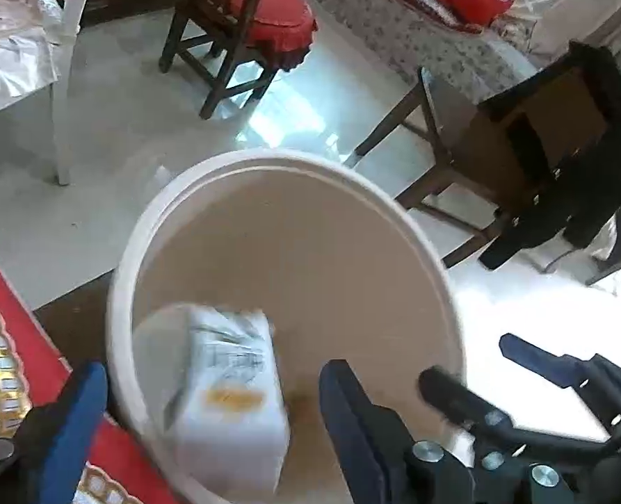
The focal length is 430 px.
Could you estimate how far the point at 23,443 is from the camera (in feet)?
0.216

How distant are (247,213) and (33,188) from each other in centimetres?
88.1

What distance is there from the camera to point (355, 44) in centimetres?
210.6

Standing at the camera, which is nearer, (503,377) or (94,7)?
(94,7)

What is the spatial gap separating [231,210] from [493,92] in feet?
6.463

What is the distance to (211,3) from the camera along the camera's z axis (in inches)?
40.49

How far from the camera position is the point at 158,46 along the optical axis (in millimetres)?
1355

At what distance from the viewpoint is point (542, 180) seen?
120.6 cm

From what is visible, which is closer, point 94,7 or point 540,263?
point 94,7

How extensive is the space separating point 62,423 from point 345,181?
10.83 inches

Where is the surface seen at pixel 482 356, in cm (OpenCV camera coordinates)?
(67.2, 37.8, 150.9)

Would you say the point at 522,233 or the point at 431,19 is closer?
the point at 522,233

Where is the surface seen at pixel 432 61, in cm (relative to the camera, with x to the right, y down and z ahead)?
(65.4, -94.0, 195.8)

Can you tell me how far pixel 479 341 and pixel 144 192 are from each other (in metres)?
1.287

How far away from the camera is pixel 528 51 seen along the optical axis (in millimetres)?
2092

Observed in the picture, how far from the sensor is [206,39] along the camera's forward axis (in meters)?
1.305

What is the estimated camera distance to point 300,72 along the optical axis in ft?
5.616
